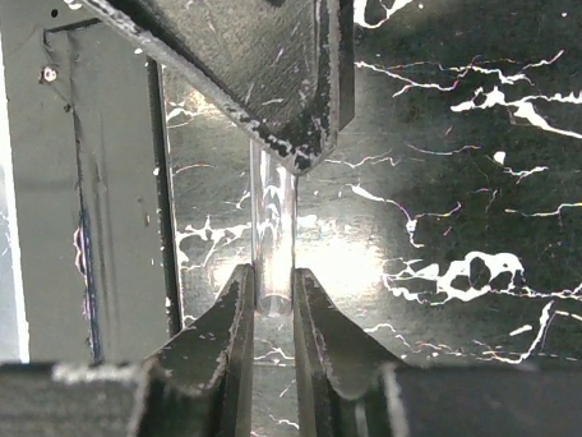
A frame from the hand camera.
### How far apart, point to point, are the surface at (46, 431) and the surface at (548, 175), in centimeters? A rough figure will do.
27 cm

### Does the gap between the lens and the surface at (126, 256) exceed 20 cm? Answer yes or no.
yes

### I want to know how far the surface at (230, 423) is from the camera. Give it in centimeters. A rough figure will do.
7 cm

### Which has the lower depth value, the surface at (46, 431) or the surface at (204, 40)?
the surface at (46, 431)

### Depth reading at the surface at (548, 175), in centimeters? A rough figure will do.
25 cm

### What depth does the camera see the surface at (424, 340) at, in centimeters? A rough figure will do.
28 cm

